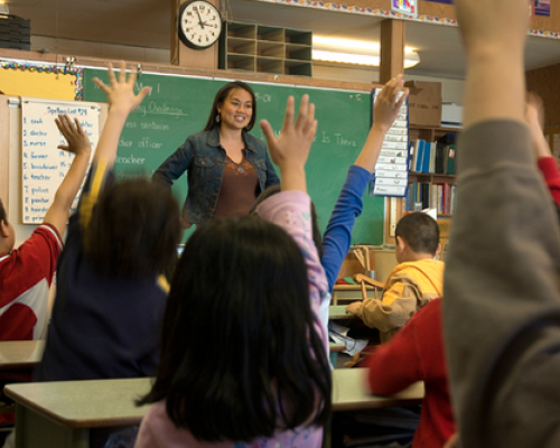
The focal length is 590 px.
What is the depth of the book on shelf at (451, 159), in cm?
686.7
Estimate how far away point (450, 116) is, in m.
7.04
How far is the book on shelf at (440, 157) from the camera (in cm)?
680.5
